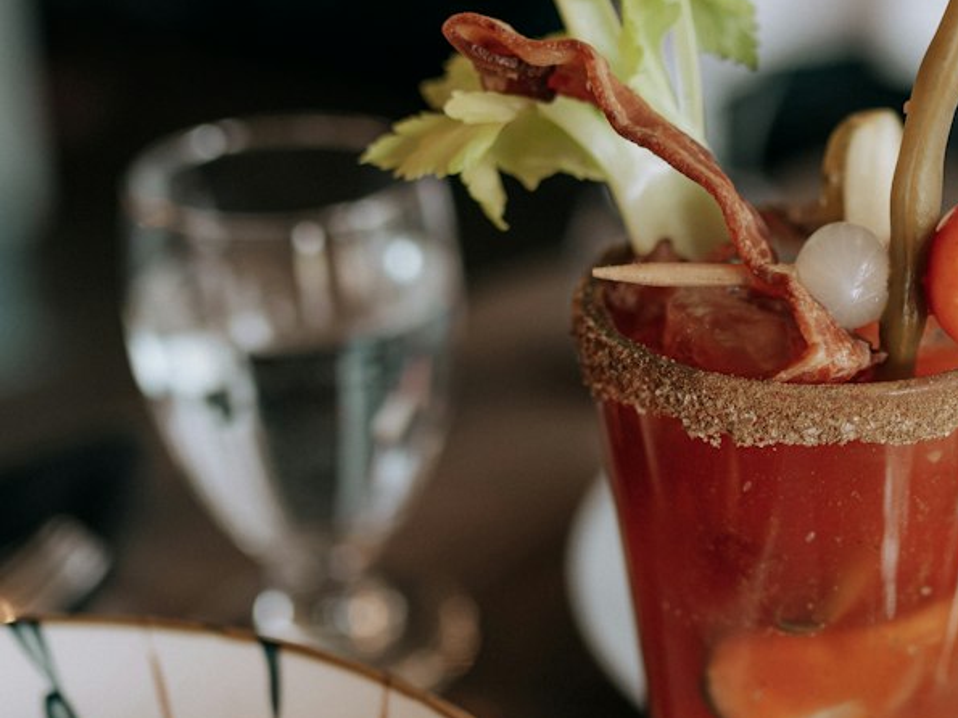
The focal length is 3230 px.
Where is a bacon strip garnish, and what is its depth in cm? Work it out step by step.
Location: (670, 145)
Edge pixels: (467, 10), (867, 363)
Apparent size = sqrt((867 - 467)**2 + (363 - 10)**2) = 533 px
Actual size ~ 9.3 cm
Distance = focal length * actual size / apparent size = 3230 * 9.3 / 533 = 56.4 cm
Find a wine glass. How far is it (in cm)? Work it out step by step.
Location: (303, 367)
Edge pixels: (240, 121), (385, 667)
Apparent size = sqrt((385 - 240)**2 + (667 - 121)**2) = 565 px
Actual size ~ 14.0 cm
Distance = focal length * actual size / apparent size = 3230 * 14.0 / 565 = 80.0 cm
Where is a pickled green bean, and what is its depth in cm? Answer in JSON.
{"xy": [949, 89], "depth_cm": 55.6}
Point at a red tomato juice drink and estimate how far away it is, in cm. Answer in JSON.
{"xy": [821, 686], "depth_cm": 60.5}
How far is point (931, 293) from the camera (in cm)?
57.1
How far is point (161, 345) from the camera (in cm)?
79.3
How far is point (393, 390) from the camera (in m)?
0.802
